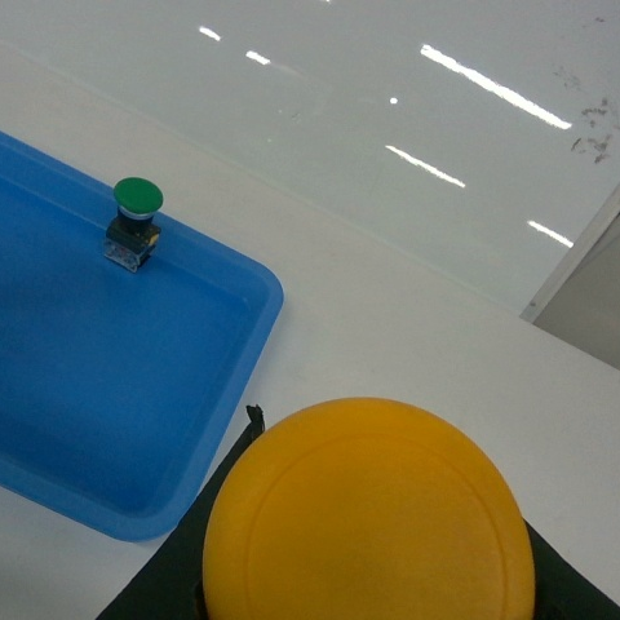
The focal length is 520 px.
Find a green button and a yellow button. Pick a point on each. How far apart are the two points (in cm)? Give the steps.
Green button: at (138, 211), depth ≈ 39.4 cm
Yellow button: at (368, 518), depth ≈ 6.3 cm
Offset in the image plane ≈ 16.5 cm
Depth offset = 39.4 - 6.3 = 33.1 cm
Total distance = √(offset in the image plane² + depth offset²) = √(16.5² + 33.1²) = 37.0 cm
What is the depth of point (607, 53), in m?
0.519
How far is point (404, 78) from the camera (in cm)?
54.7
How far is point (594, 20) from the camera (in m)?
0.508
